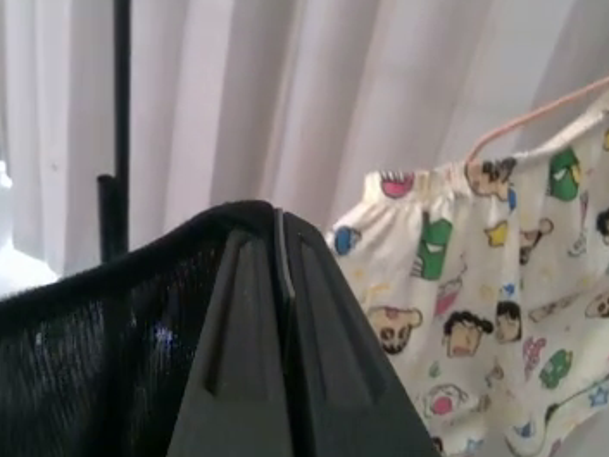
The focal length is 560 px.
<question>please estimate depth for point 45,247
Answer in centimetres. Answer in a sentence.</question>
<answer>The distance from the camera to point 45,247 is 170.6 centimetres.</answer>
<question>Identify the one closer to the camera: point 483,181 or point 50,252. Answer in a sentence.</question>
<answer>Point 483,181 and point 50,252 differ in depth, and the closer of them is point 483,181.</answer>
<question>Distance from point 563,240 to point 483,181 (centimetres)? Answer in a sentence.</question>
<answer>The segment joining point 483,181 and point 563,240 has a length of 10.3 centimetres.</answer>
<question>Depth to point 563,240, please. Answer in centimetres. Answer in a sentence.</question>
<answer>Looking through the camera, point 563,240 is about 51.4 centimetres away.</answer>
<question>I'd like to know which is nearer the camera: point 0,218 or point 577,311. Answer in a sentence.</question>
<answer>Of point 0,218 and point 577,311, the one in front from the camera's view is point 577,311.</answer>
